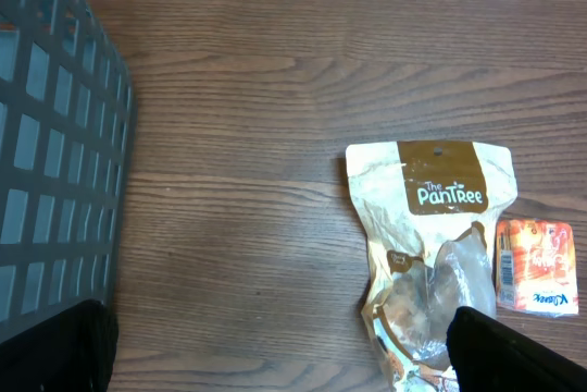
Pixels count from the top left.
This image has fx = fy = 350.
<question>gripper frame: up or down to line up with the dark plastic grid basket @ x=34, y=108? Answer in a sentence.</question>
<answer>Shift up.</answer>
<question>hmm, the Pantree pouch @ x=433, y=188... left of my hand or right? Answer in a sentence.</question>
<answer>The answer is right.</answer>
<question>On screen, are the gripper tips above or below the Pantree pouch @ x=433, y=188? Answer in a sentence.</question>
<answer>In the photo, the gripper tips are below the Pantree pouch @ x=433, y=188.</answer>
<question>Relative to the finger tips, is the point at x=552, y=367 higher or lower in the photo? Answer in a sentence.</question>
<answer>The point at x=552, y=367 is lower in the photo.</answer>
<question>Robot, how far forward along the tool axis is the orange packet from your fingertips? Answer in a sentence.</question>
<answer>I'd say 16.7 cm.</answer>
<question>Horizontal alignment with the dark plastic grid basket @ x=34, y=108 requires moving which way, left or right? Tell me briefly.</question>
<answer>Looks like left.</answer>
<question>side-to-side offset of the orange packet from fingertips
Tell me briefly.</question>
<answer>Approximately 21.4 cm to the right.</answer>
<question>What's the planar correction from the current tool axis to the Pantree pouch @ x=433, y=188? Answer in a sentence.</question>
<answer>Move 12.4 cm to the right and 4.6 cm down.</answer>
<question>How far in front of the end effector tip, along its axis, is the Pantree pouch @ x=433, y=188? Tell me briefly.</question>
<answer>Approximately 18.5 cm.</answer>
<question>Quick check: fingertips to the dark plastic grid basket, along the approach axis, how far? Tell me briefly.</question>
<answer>10.7 cm or so.</answer>
